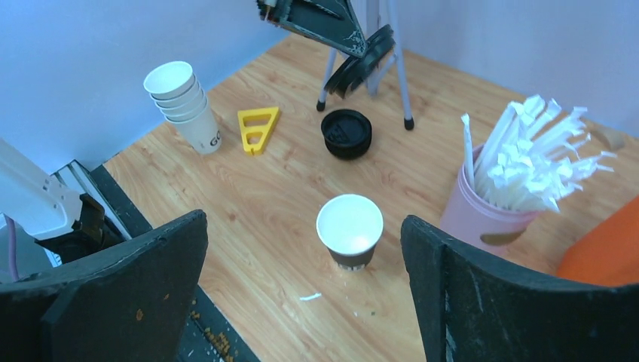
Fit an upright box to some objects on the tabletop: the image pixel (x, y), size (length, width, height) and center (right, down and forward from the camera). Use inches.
1. white paper cup: [350, 225], [3.5, 3.4, 4.2], [1.9, 3.5, 18.9] in

